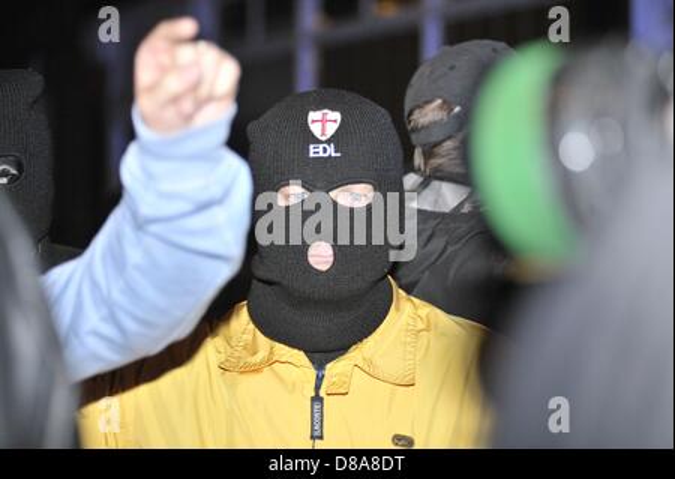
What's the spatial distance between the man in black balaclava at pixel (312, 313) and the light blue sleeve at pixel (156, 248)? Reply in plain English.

It comes to 0.46 m.

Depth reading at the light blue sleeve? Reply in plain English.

Roughly 1.34 m from the viewpoint.

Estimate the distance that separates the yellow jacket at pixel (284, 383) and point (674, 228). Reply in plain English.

Approximately 0.78 m.

